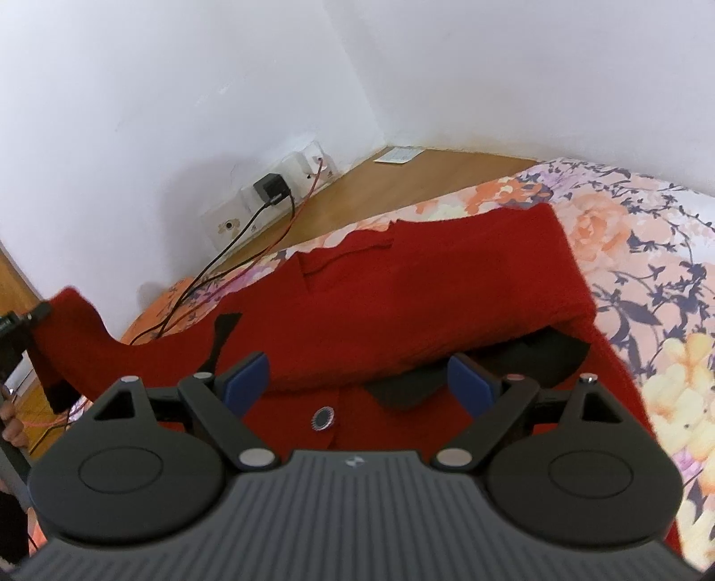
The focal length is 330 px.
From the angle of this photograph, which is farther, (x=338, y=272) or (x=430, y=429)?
(x=338, y=272)

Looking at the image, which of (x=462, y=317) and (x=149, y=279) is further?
(x=149, y=279)

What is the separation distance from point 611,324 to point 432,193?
327mm

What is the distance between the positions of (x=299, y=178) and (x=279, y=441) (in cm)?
48.7

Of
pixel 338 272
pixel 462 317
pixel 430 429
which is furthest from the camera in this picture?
pixel 338 272

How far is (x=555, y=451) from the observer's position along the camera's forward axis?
5.3 centimetres

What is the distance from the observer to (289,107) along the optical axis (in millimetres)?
562

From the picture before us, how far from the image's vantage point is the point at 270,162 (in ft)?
1.919

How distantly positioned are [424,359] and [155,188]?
1.682 feet

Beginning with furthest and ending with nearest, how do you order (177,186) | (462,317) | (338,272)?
(177,186) → (338,272) → (462,317)

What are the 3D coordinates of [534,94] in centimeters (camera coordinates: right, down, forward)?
(23.9, -25.5, 35.8)

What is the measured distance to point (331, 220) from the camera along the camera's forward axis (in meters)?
0.530

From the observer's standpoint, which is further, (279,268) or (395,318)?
(279,268)

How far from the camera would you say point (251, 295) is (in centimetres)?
42.5

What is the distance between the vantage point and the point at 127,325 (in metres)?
0.522

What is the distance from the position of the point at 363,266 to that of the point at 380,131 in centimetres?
44.4

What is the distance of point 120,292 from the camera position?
49.9cm

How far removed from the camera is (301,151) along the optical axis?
1.826ft

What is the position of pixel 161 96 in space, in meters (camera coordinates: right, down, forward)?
(-0.328, -0.311, 0.426)

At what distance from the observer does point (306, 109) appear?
583 millimetres

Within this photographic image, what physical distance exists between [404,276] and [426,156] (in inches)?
14.17

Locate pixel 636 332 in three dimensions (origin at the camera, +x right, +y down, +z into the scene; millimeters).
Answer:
(216, 39, 191)

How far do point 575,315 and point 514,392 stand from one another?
0.163 metres
